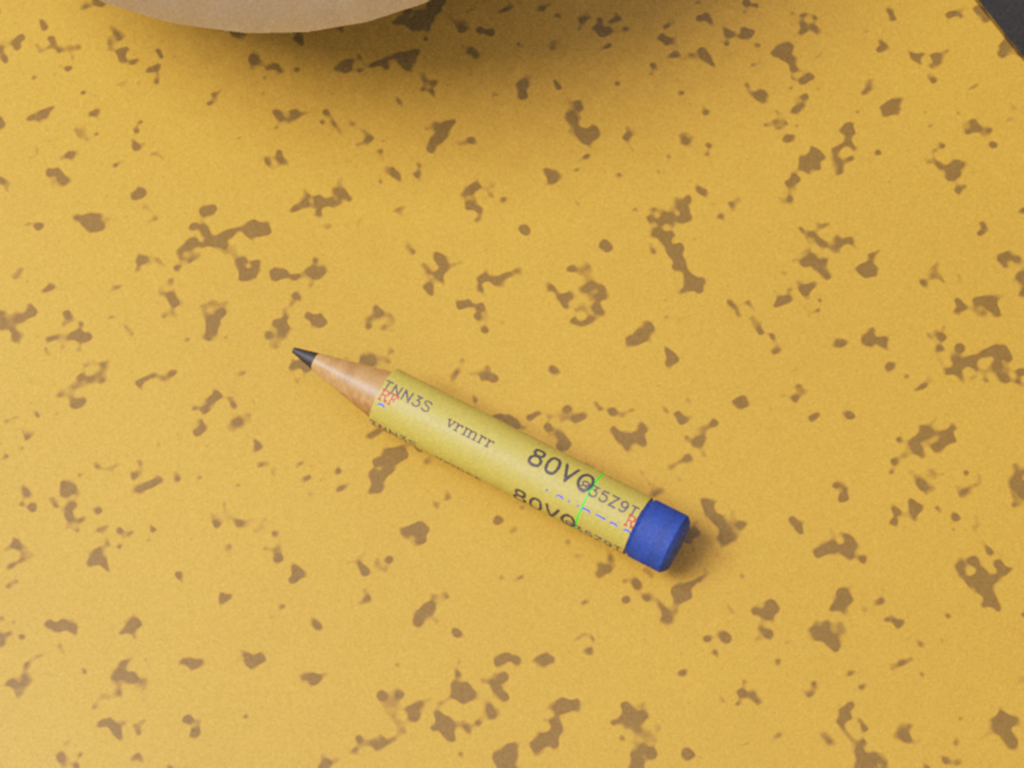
The straight-line distance between the marker at (509, 460) and the point at (401, 434) is 1.0 in.
The camera's distance to the point at (373, 401) comes out to 20.1 in.
The z-distance from the camera to the marker at (509, 460) is 19.8 in.
